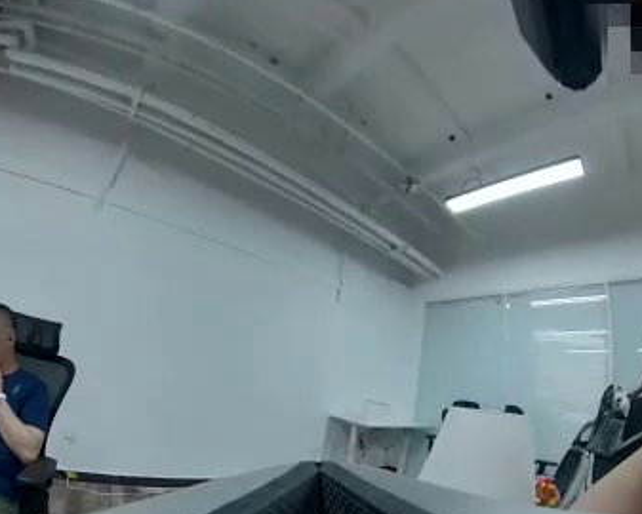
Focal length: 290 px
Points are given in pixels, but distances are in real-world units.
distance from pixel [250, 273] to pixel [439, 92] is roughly 2.4 m
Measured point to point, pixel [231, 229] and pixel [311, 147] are 1.3 m apart.
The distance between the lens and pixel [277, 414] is 2.3 m.
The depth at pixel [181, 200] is 2.4 m.
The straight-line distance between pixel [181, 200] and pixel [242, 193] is 0.6 m.
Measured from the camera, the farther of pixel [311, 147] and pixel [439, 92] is pixel [311, 147].
